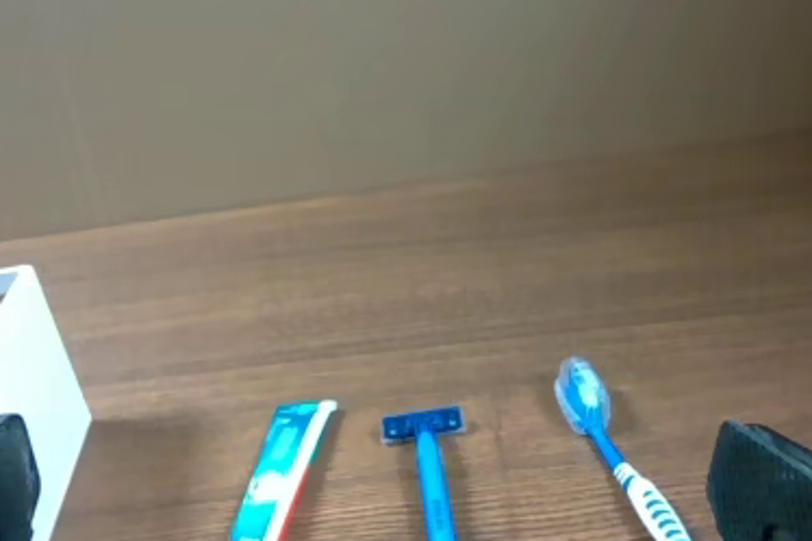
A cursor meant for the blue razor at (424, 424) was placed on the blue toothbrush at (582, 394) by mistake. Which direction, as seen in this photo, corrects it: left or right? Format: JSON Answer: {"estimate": "left"}
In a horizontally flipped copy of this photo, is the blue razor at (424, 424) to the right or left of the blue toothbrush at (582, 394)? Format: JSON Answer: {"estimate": "right"}
